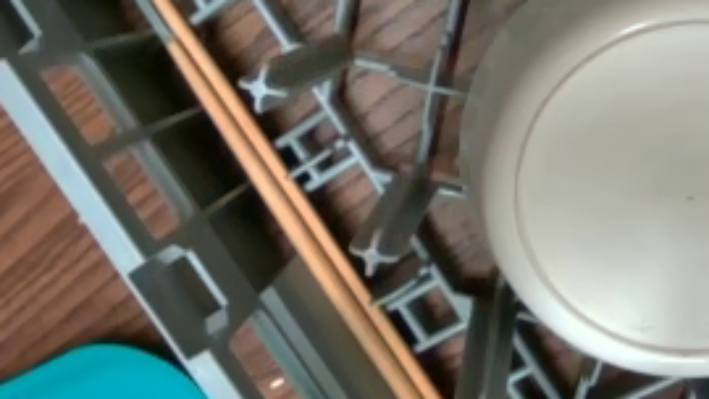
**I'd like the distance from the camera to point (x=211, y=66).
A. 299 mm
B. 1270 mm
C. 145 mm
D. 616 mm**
A. 299 mm

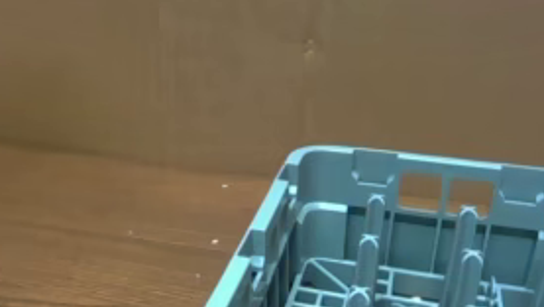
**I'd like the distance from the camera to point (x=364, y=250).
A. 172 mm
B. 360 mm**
B. 360 mm

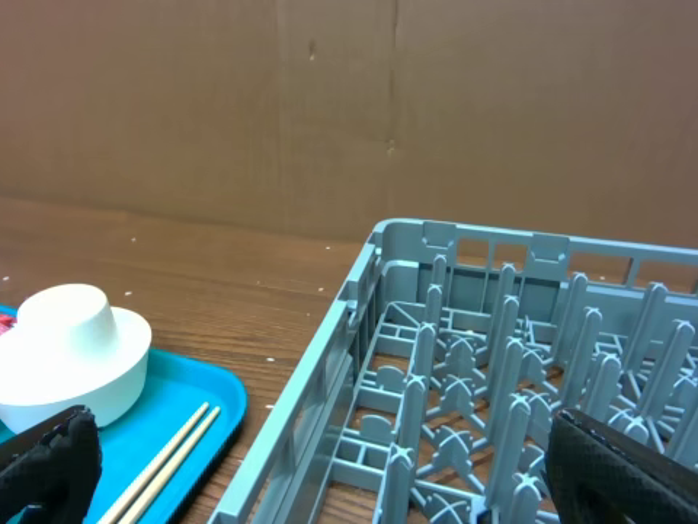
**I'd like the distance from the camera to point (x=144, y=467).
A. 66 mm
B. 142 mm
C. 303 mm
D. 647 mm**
C. 303 mm

